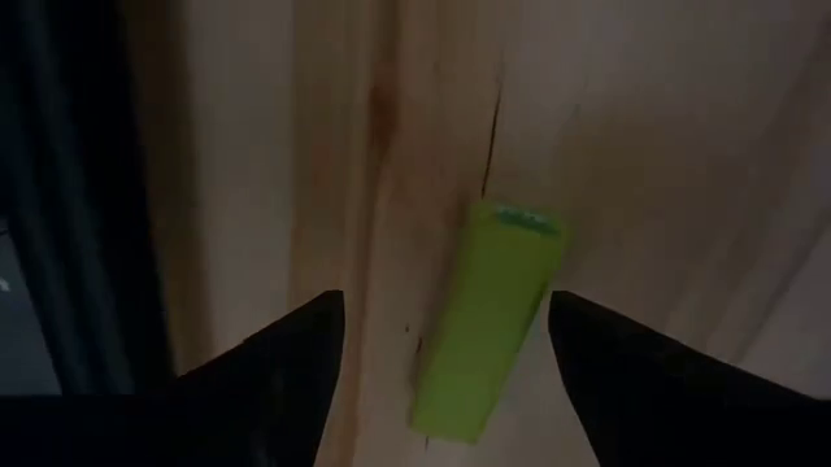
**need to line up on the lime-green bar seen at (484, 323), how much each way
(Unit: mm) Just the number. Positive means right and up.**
[7, -2]

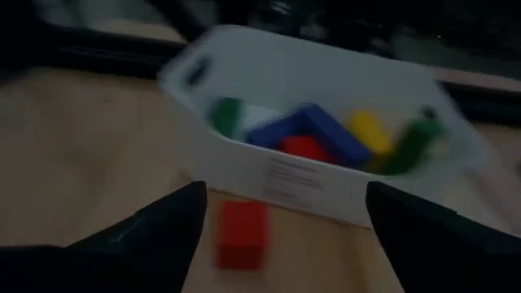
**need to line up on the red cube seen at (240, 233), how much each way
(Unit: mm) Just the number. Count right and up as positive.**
[-23, -41]

